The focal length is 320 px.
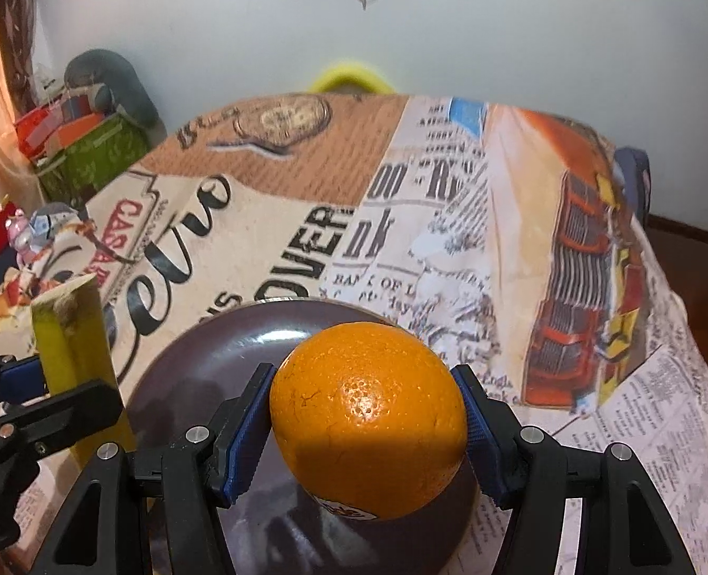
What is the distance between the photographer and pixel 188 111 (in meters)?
1.133

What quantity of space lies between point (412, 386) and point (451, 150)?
0.298m

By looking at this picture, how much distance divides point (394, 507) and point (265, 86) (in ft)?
4.329

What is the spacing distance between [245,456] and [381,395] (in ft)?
0.134

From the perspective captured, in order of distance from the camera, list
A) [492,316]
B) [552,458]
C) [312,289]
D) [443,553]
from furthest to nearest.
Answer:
[312,289]
[492,316]
[443,553]
[552,458]

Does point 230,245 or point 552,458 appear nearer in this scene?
point 552,458

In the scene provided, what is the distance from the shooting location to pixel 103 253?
11.14 inches

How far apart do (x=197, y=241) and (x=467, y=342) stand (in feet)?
0.793

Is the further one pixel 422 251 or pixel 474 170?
pixel 474 170

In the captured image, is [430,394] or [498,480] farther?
[430,394]

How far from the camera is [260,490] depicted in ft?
0.454

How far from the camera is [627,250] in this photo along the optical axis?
0.219 m

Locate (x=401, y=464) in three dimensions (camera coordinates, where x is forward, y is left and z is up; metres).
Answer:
(0.074, -0.012, -0.045)

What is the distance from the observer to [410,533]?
117 millimetres

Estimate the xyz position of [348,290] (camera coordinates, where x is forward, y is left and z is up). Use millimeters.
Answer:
(234, 4, -2)

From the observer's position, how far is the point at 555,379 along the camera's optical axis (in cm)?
16.3

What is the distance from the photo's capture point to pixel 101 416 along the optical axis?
0.270ft

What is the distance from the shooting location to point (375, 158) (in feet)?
1.105

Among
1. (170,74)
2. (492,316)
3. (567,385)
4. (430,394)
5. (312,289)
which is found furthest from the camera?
(170,74)

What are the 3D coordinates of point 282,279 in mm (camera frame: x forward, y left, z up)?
(249, 56, 7)

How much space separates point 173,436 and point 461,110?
439mm

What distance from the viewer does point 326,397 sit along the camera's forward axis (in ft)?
0.274

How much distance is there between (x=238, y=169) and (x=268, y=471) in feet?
0.980
